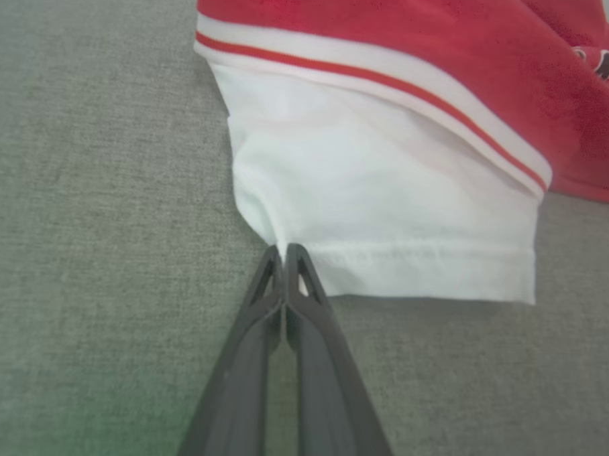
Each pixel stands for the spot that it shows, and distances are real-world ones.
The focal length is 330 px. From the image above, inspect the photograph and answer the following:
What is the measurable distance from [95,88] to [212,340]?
11.2cm

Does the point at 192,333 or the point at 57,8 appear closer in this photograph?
the point at 192,333

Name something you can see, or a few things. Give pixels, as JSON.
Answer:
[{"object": "white sleeve", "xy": [379, 191]}]

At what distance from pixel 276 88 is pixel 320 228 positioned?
66 millimetres

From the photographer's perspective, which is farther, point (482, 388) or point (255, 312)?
point (482, 388)

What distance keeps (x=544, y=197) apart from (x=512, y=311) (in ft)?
0.230

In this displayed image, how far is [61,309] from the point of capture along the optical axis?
8.6 centimetres

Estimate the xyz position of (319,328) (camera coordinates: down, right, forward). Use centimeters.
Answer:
(2.3, 0.4, 7.3)

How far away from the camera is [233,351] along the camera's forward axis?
0.219ft

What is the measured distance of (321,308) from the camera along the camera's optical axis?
0.079 m

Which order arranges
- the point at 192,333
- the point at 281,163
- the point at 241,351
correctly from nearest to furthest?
the point at 241,351 → the point at 192,333 → the point at 281,163

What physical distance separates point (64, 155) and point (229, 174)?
5.8cm

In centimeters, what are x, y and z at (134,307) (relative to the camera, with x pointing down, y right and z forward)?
(2.3, -5.0, 9.1)

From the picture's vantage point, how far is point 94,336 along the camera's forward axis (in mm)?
85

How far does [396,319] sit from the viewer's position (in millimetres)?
111

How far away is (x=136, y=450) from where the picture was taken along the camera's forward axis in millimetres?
77

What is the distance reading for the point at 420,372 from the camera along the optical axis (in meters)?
0.106

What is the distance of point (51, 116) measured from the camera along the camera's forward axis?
115 millimetres
